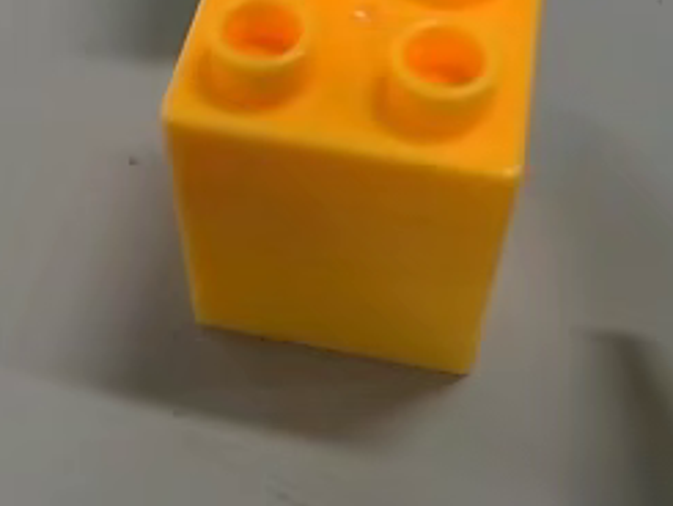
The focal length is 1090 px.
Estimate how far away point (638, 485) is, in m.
0.103
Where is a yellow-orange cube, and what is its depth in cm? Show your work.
Location: (355, 72)
Edge pixels: (171, 80), (524, 147)
Apparent span = √((524 - 171)² + (147 - 80)²) = 359 px
Real span ≈ 3.1 cm
Depth = focal length · real span / apparent span = 1090 · 3.1 / 359 = 9.4 cm
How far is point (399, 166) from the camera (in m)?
0.091
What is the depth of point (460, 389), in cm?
11.0
